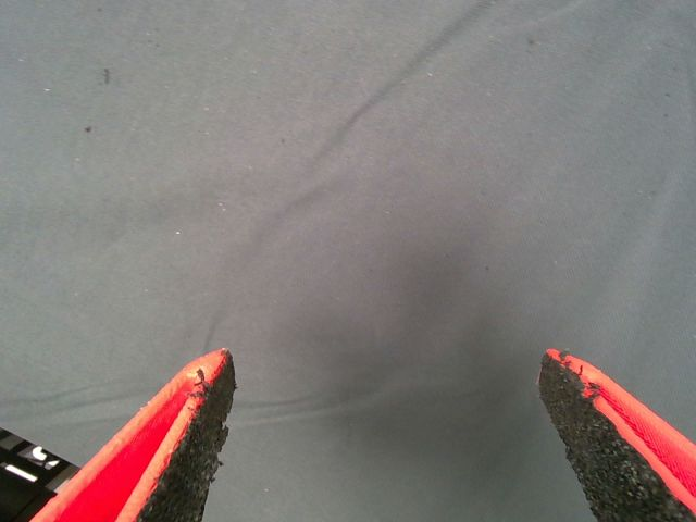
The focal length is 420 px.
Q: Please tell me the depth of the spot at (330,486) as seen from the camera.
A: The spot at (330,486) appears at a camera distance of 8.2 inches.
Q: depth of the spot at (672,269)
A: The camera sees the spot at (672,269) at a depth of 7.1 inches.
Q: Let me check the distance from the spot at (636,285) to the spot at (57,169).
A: The actual distance between the spot at (636,285) and the spot at (57,169) is close to 10.1 inches.
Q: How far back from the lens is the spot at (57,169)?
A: The spot at (57,169) is at a depth of 7.0 inches.
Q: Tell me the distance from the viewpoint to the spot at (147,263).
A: The estimated depth of the spot at (147,263) from the camera is 7.3 inches.
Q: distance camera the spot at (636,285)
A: The spot at (636,285) appears at a camera distance of 7.2 inches.
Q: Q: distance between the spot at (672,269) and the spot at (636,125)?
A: The spot at (672,269) and the spot at (636,125) are 2.5 inches apart.
